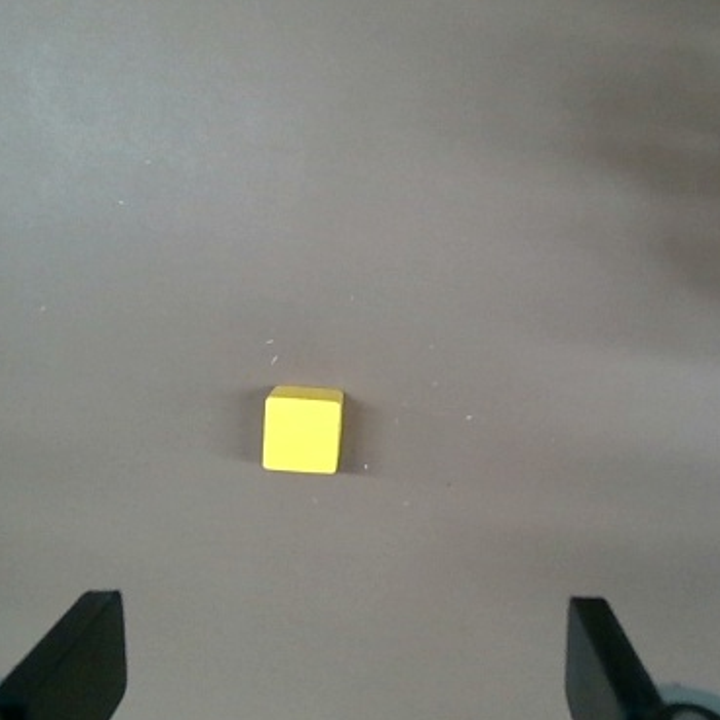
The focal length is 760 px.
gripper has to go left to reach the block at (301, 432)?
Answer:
Yep.
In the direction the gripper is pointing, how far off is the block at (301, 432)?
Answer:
Roughly 0.326 meters.
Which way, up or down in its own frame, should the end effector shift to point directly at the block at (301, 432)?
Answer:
Down.
